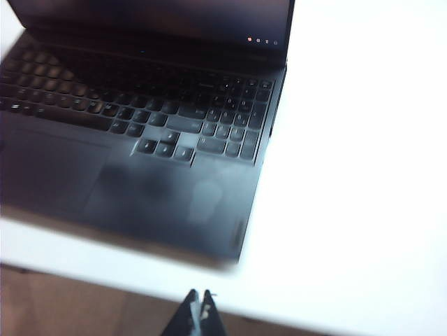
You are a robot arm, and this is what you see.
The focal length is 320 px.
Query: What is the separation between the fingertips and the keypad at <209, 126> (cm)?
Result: ~26.3 cm
